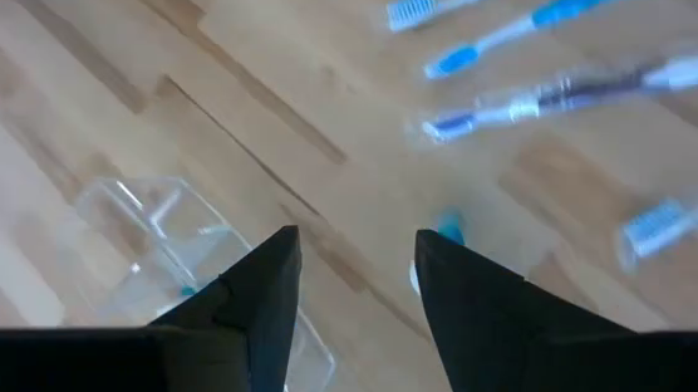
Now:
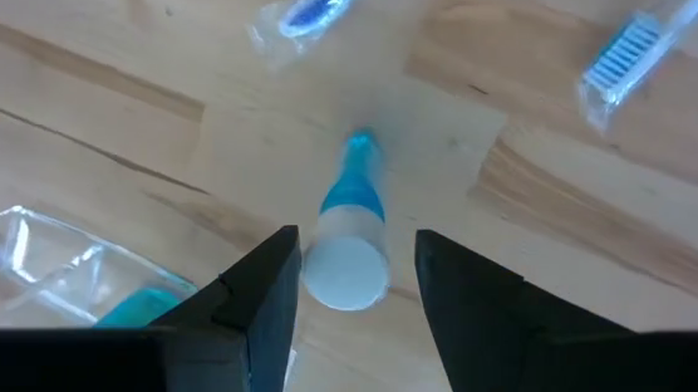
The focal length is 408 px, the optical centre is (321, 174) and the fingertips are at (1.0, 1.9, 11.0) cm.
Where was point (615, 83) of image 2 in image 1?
[645, 240]
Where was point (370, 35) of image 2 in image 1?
[482, 153]
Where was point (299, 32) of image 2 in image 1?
[436, 133]
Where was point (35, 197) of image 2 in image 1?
[197, 177]
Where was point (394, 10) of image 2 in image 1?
[503, 143]
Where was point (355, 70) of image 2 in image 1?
[463, 171]
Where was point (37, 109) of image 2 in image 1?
[228, 118]
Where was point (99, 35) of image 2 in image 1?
[295, 86]
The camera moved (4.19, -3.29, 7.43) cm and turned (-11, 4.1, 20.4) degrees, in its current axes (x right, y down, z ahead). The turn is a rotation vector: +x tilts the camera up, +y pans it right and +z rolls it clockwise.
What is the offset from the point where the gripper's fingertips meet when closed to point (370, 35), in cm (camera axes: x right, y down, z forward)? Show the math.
Match in image 1: (482, 153)
Lens distortion: small
With the camera's turn undone = (482, 153) rotated by (11, -4.1, -20.4) degrees = (424, 24)
Shift in x = 424 - 370 = 54 px
Pixels from centre = 424 - 321 = 103 px
Depth = (focal length * move right - pixels from centre * move ahead) / shift = (408 * 4.19 - 103 * 7.43) / 54 = (1709.52 - 765.29) / 54 = 944.23 / 54 = 17.5 cm
Right of the camera = (x - centre x) * depth / focal length = (370 - 321) * 17.5 / 408 = 2.1 cm
Down from the camera = (y - centre y) * depth / focal length = (35 - 174) * 17.5 / 408 = -6.0 cm
From the fingertips = (right, down, depth) - fingertips = (2.1, -6.0, 17.5) - (1.0, 1.9, 11.0) = (1.1, -7.9, 6.5) cm
Between the fingers? no
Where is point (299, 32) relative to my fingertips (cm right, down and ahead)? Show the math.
Match in image 1: (436, 133)
Lens distortion: small
With the camera's turn undone = (436, 133) rotated by (11, -4.1, -20.4) degrees = (374, 20)
Shift in x = 374 - 299 = 75 px
Pixels from centre = 374 - 321 = 53 px
Depth = (focal length * move right - pixels from centre * move ahead) / shift = (408 * 4.19 - 53 * 7.43) / 75 = (1709.52 - 393.79) / 75 = 1315.73 / 75 = 17.5 cm
Right of the camera = (x - centre x) * depth / focal length = (299 - 321) * 17.5 / 408 = -0.9 cm
Down from the camera = (y - centre y) * depth / focal length = (32 - 174) * 17.5 / 408 = -6.1 cm
From the fingertips = (right, down, depth) - fingertips = (-0.9, -6.1, 17.5) - (1.0, 1.9, 11.0) = (-1.9, -8.0, 6.5) cm
Between the fingers? no
